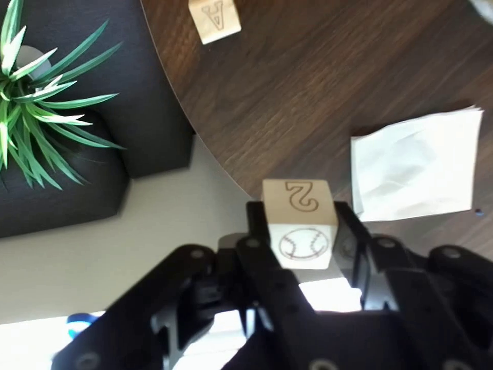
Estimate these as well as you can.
The span of the napkin at <415, 164> from edge to edge is 12.7 cm.
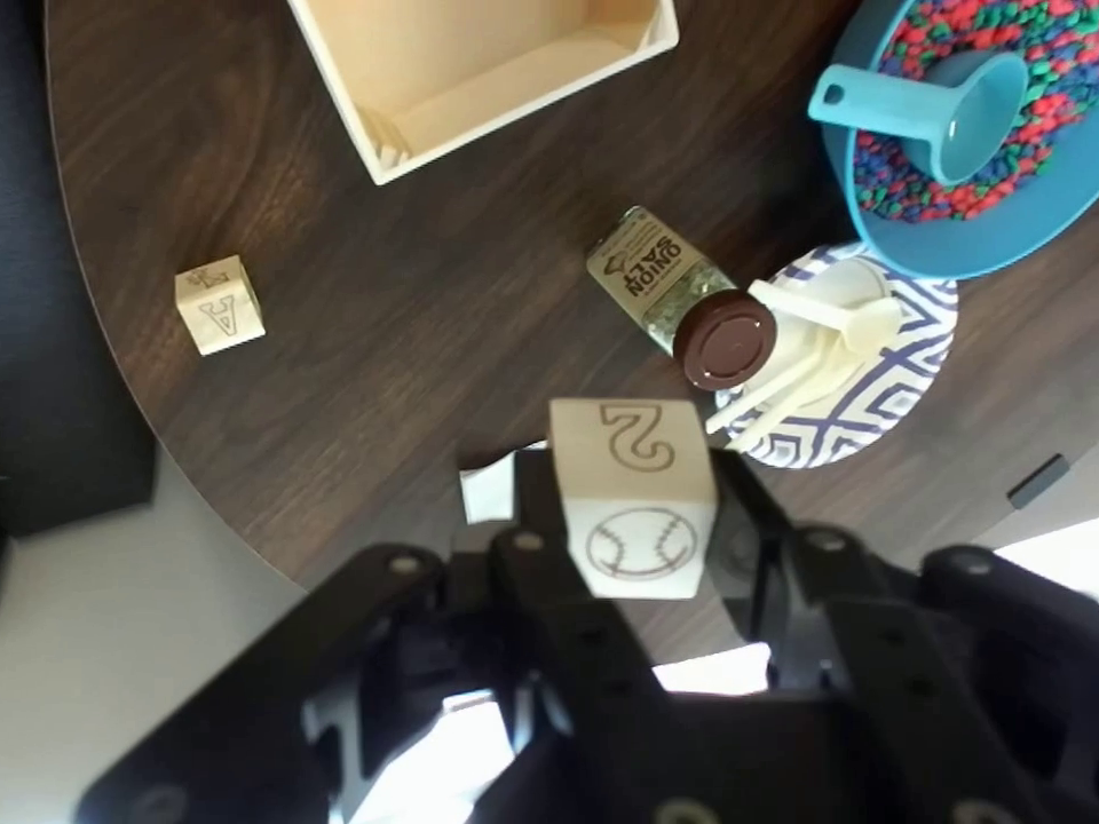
The span of the spice jar at <684, 299> from edge to edge is 4.2 cm.
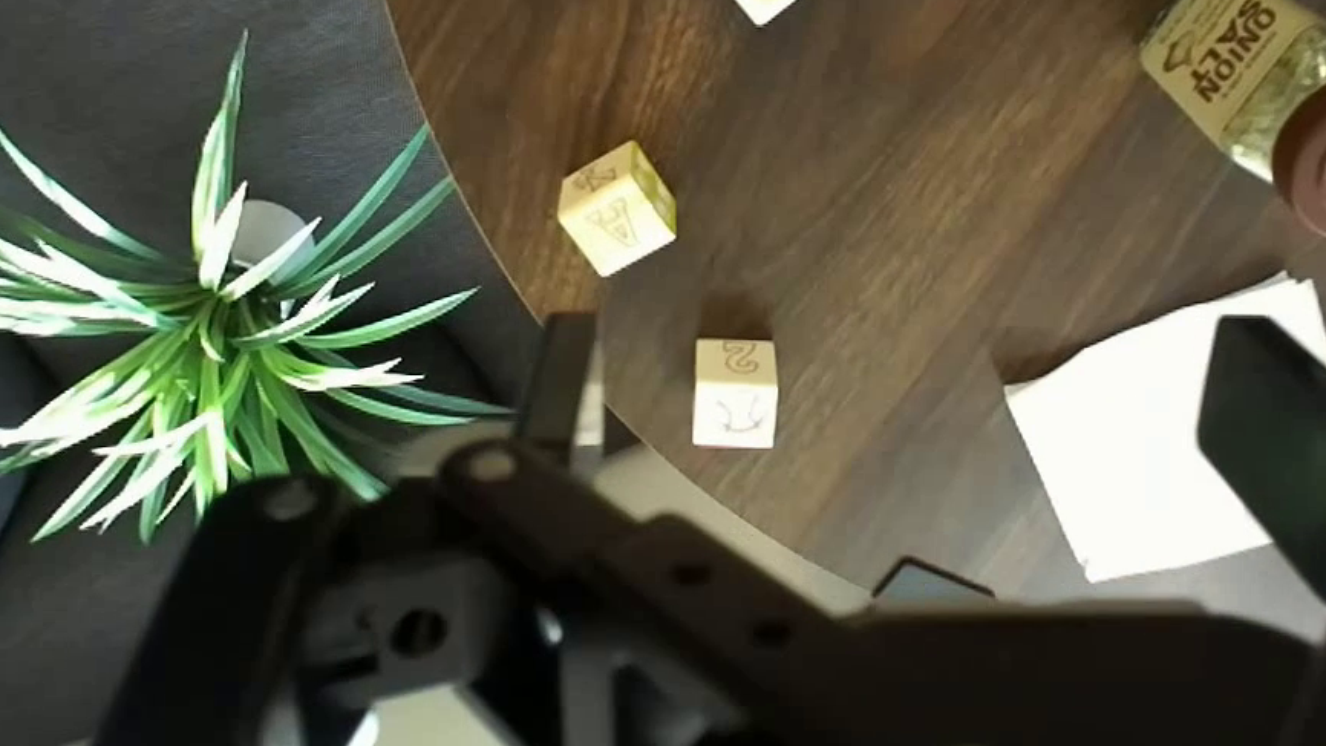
The span of the pale wooden cube at <735, 392> from edge to edge is 3.1 cm.
